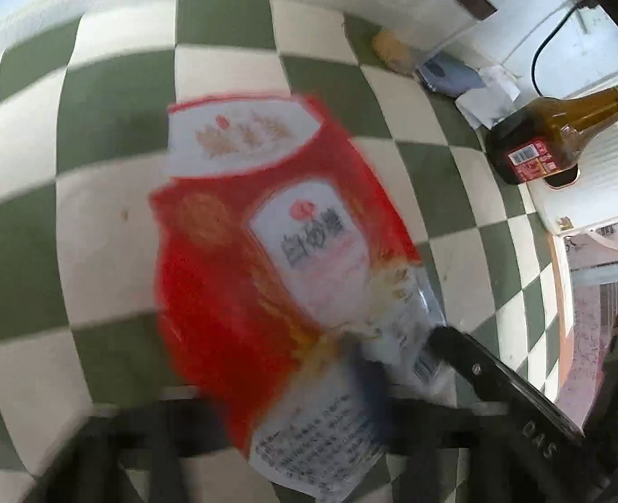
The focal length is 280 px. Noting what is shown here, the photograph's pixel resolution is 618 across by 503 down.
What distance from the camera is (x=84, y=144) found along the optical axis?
0.117 meters

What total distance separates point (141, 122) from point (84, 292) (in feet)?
0.336

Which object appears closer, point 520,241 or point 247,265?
point 247,265

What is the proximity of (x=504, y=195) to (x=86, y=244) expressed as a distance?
387 mm

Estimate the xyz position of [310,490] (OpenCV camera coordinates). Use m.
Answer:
(0.004, 0.139, 0.119)

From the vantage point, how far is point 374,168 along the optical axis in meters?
0.187

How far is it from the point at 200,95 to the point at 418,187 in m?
0.169

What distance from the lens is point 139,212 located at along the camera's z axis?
0.411ft

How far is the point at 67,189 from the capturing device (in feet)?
0.361

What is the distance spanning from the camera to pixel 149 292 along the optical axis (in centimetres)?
11.9

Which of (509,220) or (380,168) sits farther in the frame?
(509,220)

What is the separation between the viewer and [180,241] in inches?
5.03

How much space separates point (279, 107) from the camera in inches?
6.50

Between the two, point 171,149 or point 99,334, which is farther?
point 171,149

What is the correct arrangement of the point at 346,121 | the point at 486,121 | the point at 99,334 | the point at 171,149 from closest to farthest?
the point at 99,334 → the point at 171,149 → the point at 346,121 → the point at 486,121

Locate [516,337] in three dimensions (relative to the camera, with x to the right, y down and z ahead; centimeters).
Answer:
(22.7, 8.8, 23.1)

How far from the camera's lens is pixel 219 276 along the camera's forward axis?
0.130m

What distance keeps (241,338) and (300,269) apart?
4.6 centimetres

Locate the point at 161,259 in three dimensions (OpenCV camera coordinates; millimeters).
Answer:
(-72, 3, 123)

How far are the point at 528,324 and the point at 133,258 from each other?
380 mm

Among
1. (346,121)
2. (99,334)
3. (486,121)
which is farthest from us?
(486,121)

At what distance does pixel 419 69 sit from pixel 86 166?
313 mm

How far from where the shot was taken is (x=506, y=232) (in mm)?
252
